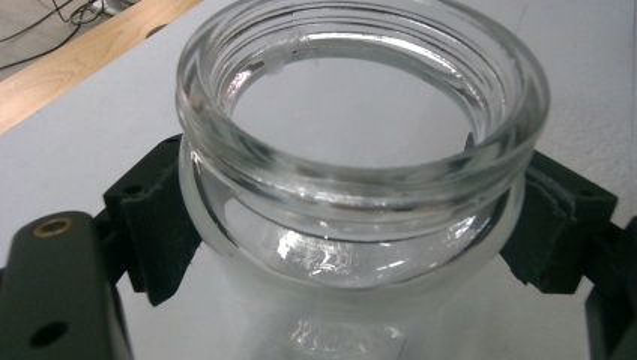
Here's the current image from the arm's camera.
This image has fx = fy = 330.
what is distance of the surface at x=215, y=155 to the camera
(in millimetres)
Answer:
82 mm.
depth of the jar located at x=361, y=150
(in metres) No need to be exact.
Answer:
0.22 m.
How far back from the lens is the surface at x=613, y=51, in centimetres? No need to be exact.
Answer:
29 cm.
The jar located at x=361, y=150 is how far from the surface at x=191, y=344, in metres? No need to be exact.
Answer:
0.15 m.
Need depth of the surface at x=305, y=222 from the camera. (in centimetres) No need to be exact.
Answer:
8 cm.
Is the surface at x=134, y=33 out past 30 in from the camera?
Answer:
No.
